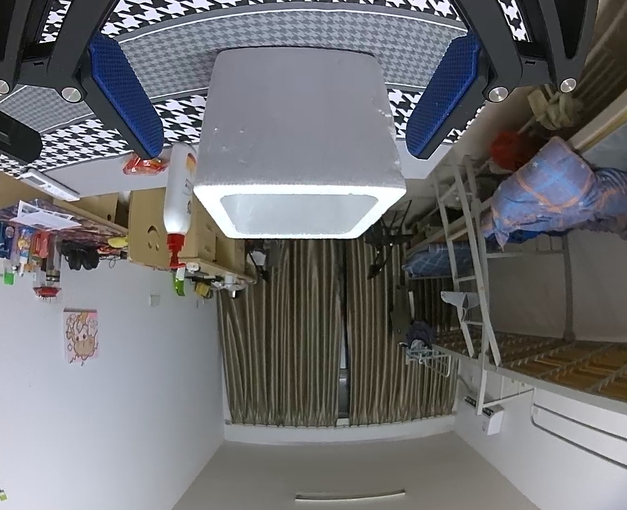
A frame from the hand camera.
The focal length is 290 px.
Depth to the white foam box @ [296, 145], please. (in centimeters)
22 cm.

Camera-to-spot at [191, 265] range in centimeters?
186 cm.

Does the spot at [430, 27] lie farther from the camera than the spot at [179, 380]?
No.

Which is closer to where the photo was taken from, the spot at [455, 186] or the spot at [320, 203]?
The spot at [320, 203].

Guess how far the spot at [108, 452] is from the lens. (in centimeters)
127 cm.

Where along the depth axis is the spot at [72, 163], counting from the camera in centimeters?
41 cm.

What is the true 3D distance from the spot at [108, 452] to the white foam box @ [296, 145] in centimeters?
220 cm.

